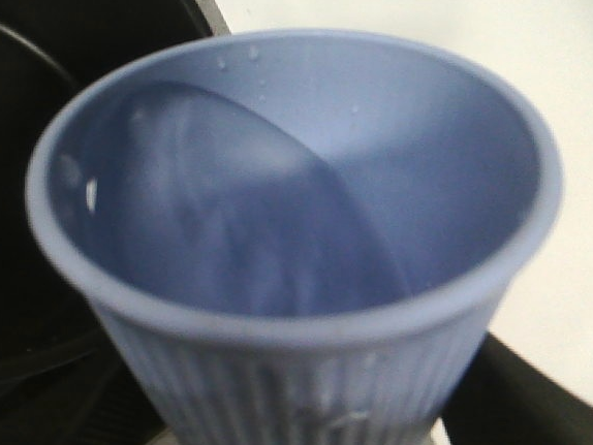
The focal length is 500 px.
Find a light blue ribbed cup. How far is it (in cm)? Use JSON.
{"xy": [440, 155], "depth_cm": 10.3}
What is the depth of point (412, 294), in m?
0.123
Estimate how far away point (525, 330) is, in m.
0.361
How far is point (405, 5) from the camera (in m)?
0.335
